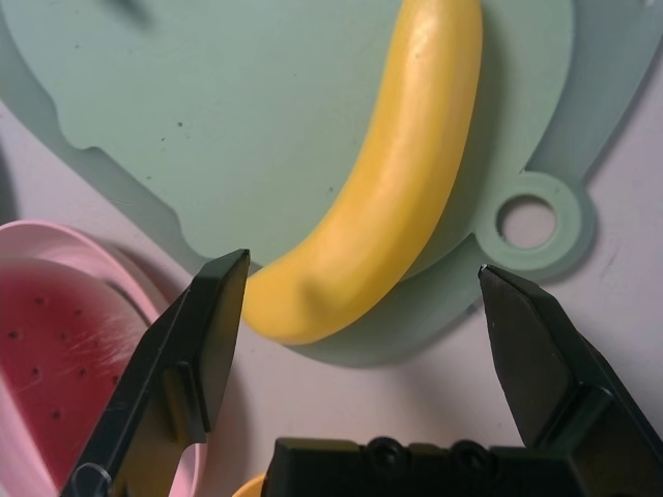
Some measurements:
- I want to know how far the point at (583, 250) is from the camera. Answer in centimetres.
- 14.7 centimeters
- which one is more distant the point at (185, 404) or the point at (531, 230)
- the point at (531, 230)
- Please report the distance between the lens and the point at (422, 130). Answer in centimetres.
- 13.5 centimeters
- Could you check which is nearer to the camera, the point at (335, 402) or the point at (639, 74)?
- the point at (639, 74)
- How far away from the viewer does the point at (281, 241) sit in centimetres?
- 19.4 centimeters
